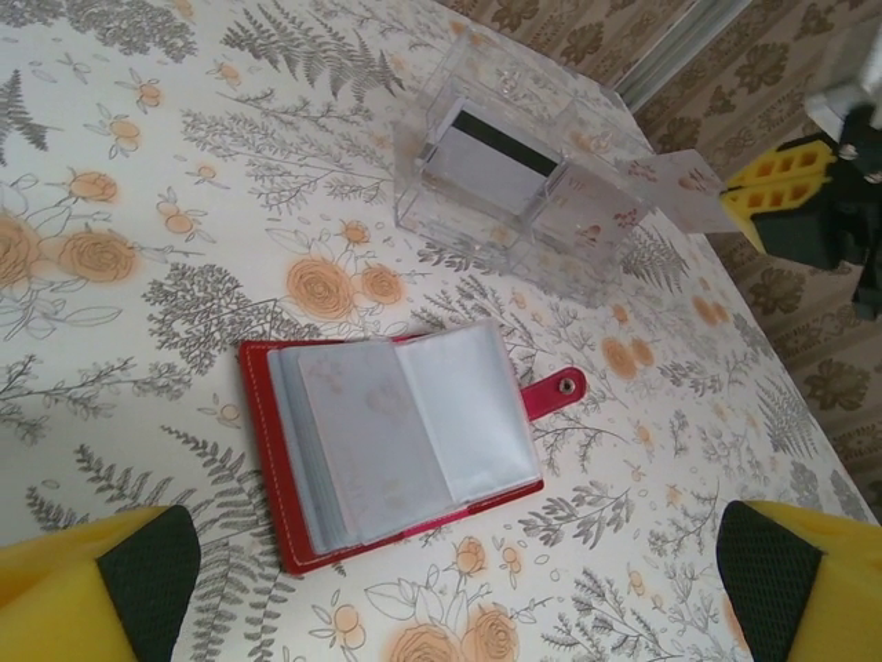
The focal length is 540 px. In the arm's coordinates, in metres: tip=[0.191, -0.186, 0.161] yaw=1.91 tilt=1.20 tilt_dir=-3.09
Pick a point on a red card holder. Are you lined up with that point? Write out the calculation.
Red card holder: at (393, 440)
Going straight down, the gripper lands at: (217, 637)
Error right in the picture ~ 0.060 m
Error up in the picture ~ 0.087 m
Picture right, in the arm's axes = (cos(yaw), sin(yaw)) = (cos(1.91), sin(1.91)) = (-0.333, 0.943)
Picture up, in the arm's axes = (-sin(yaw), cos(yaw)) = (-0.943, -0.333)
Move = error right * picture right + error up * picture up = 0.060 * (-0.333, 0.943) + 0.087 * (-0.943, -0.333) = (-0.102, 0.028) m
New position = tip + move = (0.191, -0.186) + (-0.102, 0.028) = (0.089, -0.158) m
Length of the move = sqrt((-0.102)**2 + 0.028**2) = 0.106 m
Lined up (within 0.02 m)? 0.106 >= 0.02, so no
